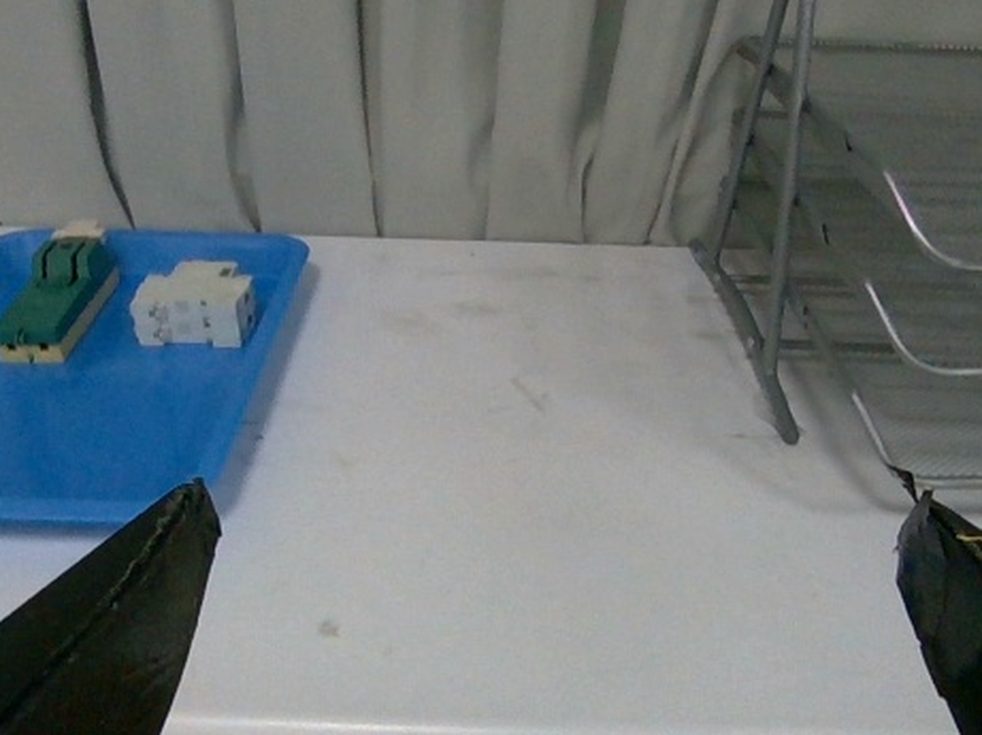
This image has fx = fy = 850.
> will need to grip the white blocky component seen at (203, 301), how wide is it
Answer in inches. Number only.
3.3
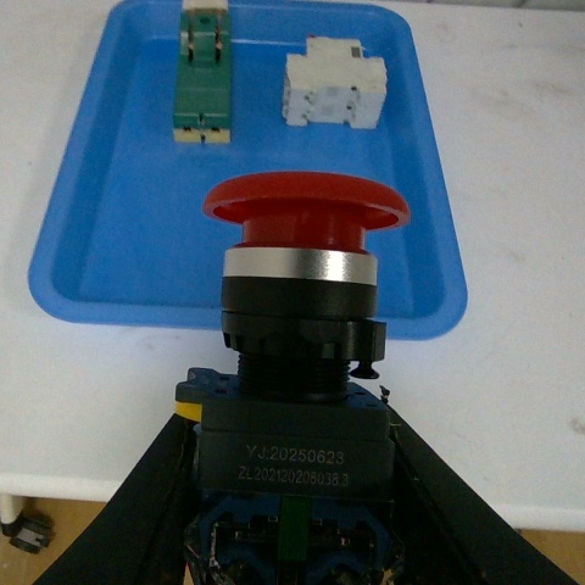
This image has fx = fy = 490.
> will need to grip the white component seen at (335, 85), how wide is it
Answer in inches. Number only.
3.1
